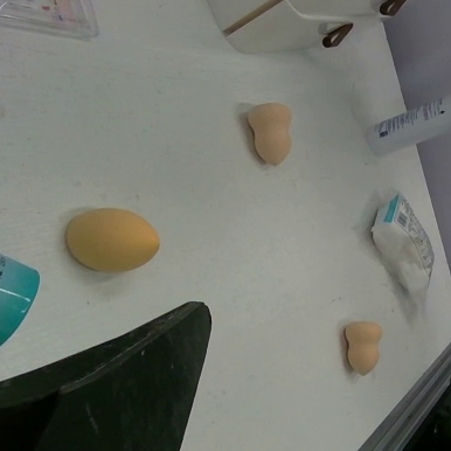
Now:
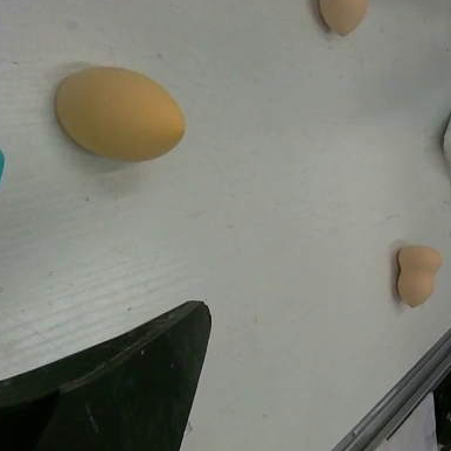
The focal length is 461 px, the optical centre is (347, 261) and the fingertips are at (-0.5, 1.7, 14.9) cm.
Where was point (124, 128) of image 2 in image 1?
[116, 248]
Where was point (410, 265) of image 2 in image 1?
[355, 338]
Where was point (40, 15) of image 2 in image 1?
[56, 180]
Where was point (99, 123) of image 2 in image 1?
[98, 246]
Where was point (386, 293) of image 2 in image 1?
[338, 365]
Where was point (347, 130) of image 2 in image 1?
[287, 234]
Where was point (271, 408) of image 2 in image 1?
out of view
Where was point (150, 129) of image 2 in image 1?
[134, 247]
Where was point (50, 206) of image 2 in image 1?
[62, 309]
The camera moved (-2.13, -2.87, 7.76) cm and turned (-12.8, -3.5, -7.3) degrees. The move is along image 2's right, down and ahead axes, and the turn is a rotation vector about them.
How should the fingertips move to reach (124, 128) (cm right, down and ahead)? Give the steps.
In image 1: (116, 248)
Lens distortion: small
Corrected for the turn = (116, 248) rotated by (12.8, 3.5, 7.3) degrees = (152, 116)
Parallax in x = 152 − 124 = 28 px
Pixels from centre = 152 − 347 = -195 px
Depth = (focal length × move right − pixels from centre × move ahead) / parallax = (461 × (-2.13) − (-195) × 7.76) / 28 = (-981.93 − (-1513.2)) / 28 = 531.27 / 28 = 19.0 cm
Right of the camera ≈ -9.3 cm
Down from the camera ≈ -5.5 cm
From the fingertips = (right, down, depth) − fingertips = (-9.3, -5.5, 19.0) − (-0.5, 1.7, 14.9) = (-8.8, -7.2, 4.1) cm
Would the fingertips close on that exact spot? no
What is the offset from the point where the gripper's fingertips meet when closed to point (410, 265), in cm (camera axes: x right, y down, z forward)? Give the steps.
In image 1: (355, 338)
Lens distortion: small
Corrected for the turn = (355, 338) rotated by (12.8, 3.5, 7.3) degrees = (380, 237)
Parallax in x = 380 − 410 = -30 px
Pixels from centre = 380 − 347 = 33 px
Depth = (focal length × move right − pixels from centre × move ahead) / parallax = (461 × (-2.13) − 33 × 7.76) / (-30) = (-981.93 − 256.08) / (-30) = -1238.01 / (-30) = 41.3 cm
Right of the camera = (x − centre x) × depth / focal length = (410 − 347) × 41.3 / 461 = 5.6 cm
Down from the camera = (y − centre y) × depth / focal length = (265 − 261) × 41.3 / 461 = 0.4 cm
From the fingertips = (right, down, depth) − fingertips = (5.6, 0.4, 41.3) − (-0.5, 1.7, 14.9) = (6.1, -1.3, 26.4) cm
Would the fingertips close on that exact spot? no
